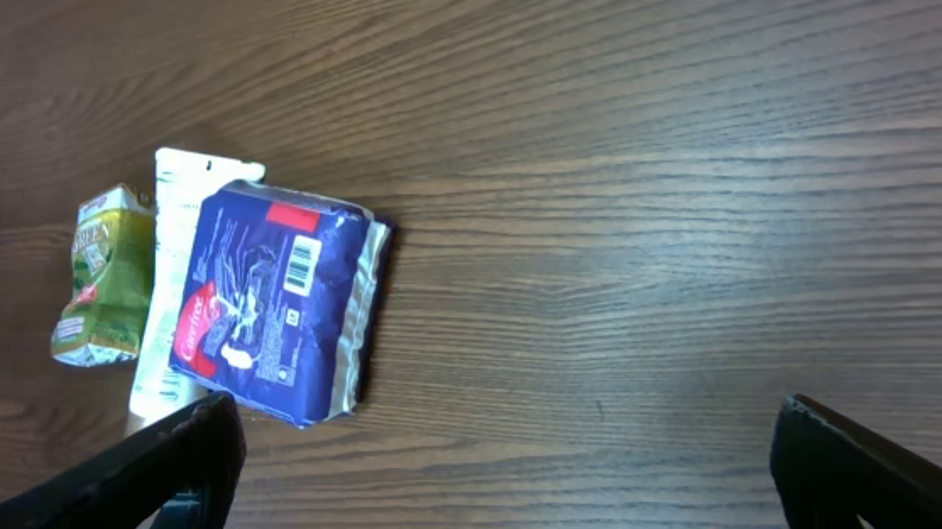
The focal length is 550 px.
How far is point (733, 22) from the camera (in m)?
0.30
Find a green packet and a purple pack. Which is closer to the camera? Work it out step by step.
Green packet: at (100, 325), depth ~ 38.5 cm
Purple pack: at (290, 252), depth ~ 32.0 cm
Compare the depths: 32.0 < 38.5
Answer: purple pack
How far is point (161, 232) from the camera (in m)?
0.39
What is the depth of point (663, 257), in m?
0.30
